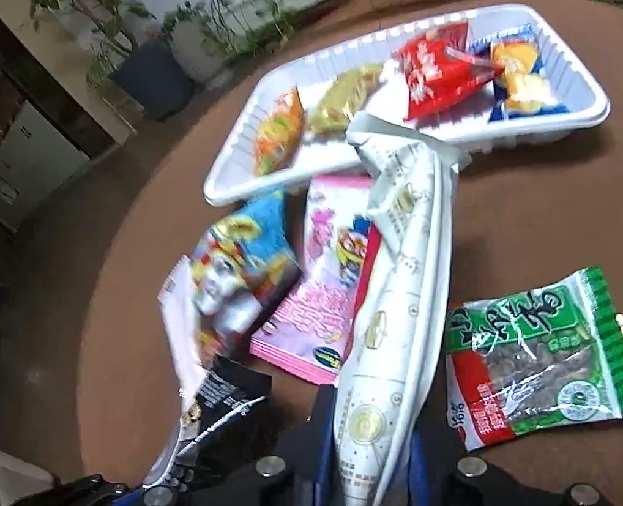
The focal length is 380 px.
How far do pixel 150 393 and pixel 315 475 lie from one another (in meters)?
0.193

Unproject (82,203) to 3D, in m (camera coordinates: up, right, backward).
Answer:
(0.435, -1.798, -2.552)

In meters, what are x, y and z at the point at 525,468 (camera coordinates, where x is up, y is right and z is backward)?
(-0.082, 0.080, -0.110)

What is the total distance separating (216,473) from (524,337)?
0.138 metres

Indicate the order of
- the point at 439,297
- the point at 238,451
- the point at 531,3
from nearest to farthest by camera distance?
the point at 439,297 < the point at 238,451 < the point at 531,3

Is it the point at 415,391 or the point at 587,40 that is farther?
the point at 587,40

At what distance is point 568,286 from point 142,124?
3.184 meters

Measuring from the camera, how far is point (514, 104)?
18.8 cm

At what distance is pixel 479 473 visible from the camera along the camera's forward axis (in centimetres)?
6.3

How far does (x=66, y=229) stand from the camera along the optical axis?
2.511m

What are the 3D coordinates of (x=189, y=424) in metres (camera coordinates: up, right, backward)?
(-0.067, -0.052, -0.137)

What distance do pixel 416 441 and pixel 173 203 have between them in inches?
13.29

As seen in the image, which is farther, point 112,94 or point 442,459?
point 112,94

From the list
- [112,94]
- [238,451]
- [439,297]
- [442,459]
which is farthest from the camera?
[112,94]

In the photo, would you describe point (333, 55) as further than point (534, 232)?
Yes

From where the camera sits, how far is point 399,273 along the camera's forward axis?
0.103 metres

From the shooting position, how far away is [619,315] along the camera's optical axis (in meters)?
0.112

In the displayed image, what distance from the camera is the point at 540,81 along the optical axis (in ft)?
0.614

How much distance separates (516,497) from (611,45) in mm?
360

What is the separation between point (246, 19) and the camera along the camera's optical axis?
5.963 feet

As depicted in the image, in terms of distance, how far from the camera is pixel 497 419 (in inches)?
4.68

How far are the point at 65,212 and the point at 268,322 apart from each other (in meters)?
3.387

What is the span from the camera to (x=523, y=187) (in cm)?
18.3
